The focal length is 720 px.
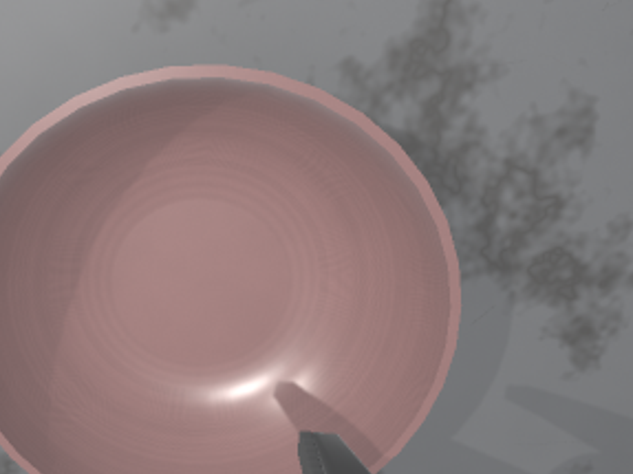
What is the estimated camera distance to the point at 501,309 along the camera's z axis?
0.269 m

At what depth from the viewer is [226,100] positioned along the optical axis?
0.679ft

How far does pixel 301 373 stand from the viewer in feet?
0.833

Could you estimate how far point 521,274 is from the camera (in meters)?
0.266

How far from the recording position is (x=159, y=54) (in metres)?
0.222

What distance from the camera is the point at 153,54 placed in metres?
0.222

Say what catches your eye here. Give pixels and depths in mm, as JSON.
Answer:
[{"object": "bowl", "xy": [201, 296], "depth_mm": 244}]

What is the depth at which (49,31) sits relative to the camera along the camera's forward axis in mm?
214
